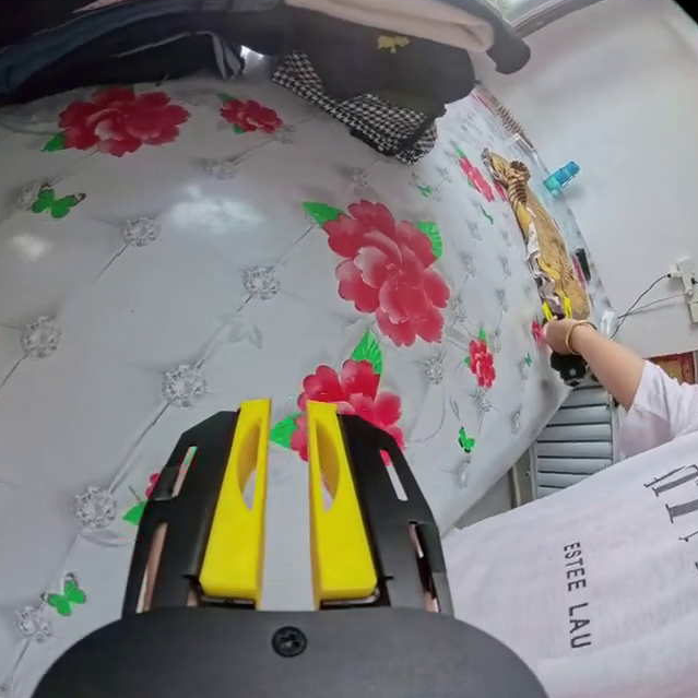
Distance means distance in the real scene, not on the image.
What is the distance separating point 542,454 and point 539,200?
1.332 metres

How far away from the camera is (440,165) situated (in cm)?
51.6

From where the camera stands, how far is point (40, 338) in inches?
5.26

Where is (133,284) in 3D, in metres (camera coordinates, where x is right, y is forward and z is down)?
(-0.147, 0.180, -0.051)

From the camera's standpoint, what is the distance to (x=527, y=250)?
0.669 meters

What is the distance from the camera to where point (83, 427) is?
0.455 ft

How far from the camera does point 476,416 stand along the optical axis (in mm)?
369

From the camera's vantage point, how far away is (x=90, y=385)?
148 millimetres

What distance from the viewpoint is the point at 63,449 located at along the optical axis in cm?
12.7

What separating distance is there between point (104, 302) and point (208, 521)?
18.3 centimetres

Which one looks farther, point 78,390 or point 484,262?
point 484,262

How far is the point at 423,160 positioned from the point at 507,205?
34.5 cm

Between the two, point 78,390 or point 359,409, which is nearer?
point 78,390

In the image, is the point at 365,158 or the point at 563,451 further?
the point at 563,451

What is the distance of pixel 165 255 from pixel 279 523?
8.64 inches

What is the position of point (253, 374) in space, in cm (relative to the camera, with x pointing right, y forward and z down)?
(-6.9, 21.7, 1.7)

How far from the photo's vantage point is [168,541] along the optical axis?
0.054 metres

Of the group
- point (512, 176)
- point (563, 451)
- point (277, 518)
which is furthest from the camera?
point (563, 451)

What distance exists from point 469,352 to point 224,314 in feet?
0.990

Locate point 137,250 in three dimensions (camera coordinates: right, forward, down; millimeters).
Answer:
(-150, 187, -79)

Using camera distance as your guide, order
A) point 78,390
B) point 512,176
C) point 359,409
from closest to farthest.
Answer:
point 78,390, point 359,409, point 512,176

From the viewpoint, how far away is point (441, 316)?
1.215ft

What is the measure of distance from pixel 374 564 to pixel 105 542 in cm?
18.4
